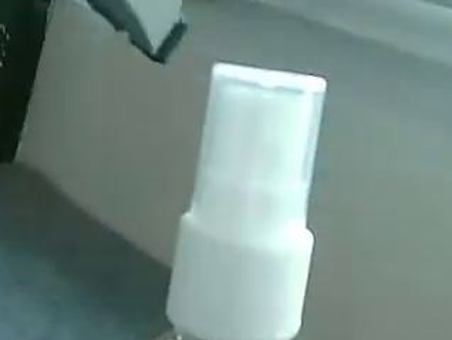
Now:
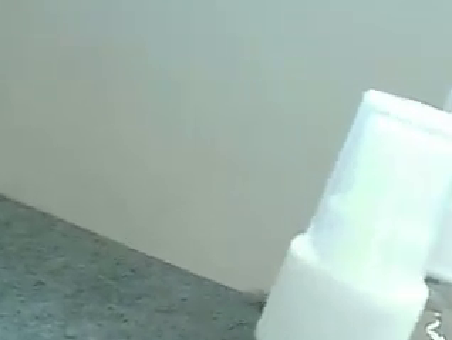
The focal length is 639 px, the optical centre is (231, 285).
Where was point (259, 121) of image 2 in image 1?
[380, 260]
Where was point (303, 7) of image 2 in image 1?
[433, 187]
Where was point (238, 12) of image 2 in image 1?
[381, 176]
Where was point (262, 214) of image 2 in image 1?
[367, 330]
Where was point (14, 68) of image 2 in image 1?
[193, 171]
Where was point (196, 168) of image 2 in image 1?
[322, 282]
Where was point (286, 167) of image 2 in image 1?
[395, 299]
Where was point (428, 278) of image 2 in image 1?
out of view
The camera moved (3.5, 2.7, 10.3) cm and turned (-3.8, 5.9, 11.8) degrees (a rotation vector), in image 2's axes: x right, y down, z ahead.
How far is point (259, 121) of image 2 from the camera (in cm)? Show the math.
In image 1: (380, 260)
Lens distortion: small
Without the rotation = (380, 260) rotated by (3.8, -5.9, -11.8) degrees = (301, 196)
Disparity in y = 196 - 121 = 75 px
Pixels from centre = 196 - 285 = -89 px
Depth = (focal length * move down - pixels from centre * move ahead) / disparity = (639 * 2.7 - (-89) * 10.3) / 75 = (1725.3 - (-916.7)) / 75 = 2642 / 75 = 35.2 cm
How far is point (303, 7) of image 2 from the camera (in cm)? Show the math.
In image 1: (433, 187)
Lens distortion: small
Without the rotation = (433, 187) rotated by (3.8, -5.9, -11.8) degrees = (337, 114)
Disparity in y = 114 - 7 = 107 px
Pixels from centre = 114 - 285 = -171 px
Depth = (focal length * move down - pixels from centre * move ahead) / disparity = (639 * 2.7 - (-171) * 10.3) / 107 = (1725.3 - (-1761.3)) / 107 = 3486.6 / 107 = 32.6 cm
